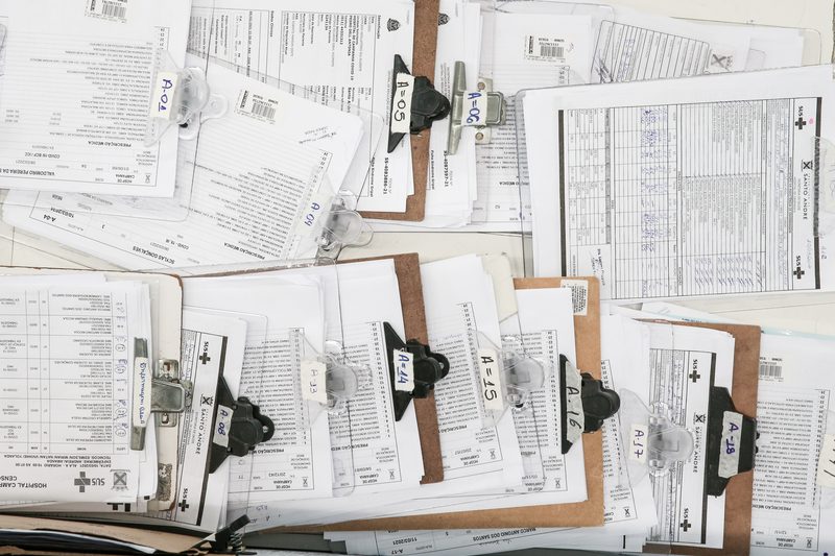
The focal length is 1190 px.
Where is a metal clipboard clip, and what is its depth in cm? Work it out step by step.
Location: (154, 393)
Opposite edges: (142, 449), (147, 340)
Size in the image = √((147 - 142)² + (449 - 340)²) = 109 px
True size ≈ 9.9 cm
Depth = focal length × true size / size in the image = 1190 × 9.9 / 109 = 108.1 cm
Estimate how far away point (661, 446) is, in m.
1.137
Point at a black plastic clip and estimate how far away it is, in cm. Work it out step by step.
Location: (728, 441)
Opposite edges: (721, 494), (726, 388)
Size in the image = √((726 - 721)² + (494 - 388)²) = 106 px
True size ≈ 10.3 cm
Depth = focal length × true size / size in the image = 1190 × 10.3 / 106 = 115.6 cm
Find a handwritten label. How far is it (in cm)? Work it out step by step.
Location: (573, 406)
Opposite edges: (573, 370), (574, 441)
Size in the image = √((574 - 573)² + (441 - 370)²) = 71 px
True size ≈ 6.7 cm
Depth = focal length × true size / size in the image = 1190 × 6.7 / 71 = 112.3 cm
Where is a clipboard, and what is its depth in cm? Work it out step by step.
Location: (590, 450)
Opposite edges: (477, 527), (598, 283)
Size in the image = √((598 - 477)² + (527 - 283)²) = 272 px
True size ≈ 26.0 cm
Depth = focal length × true size / size in the image = 1190 × 26.0 / 272 = 113.8 cm
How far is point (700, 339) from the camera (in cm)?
114.3
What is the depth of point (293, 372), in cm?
110.0
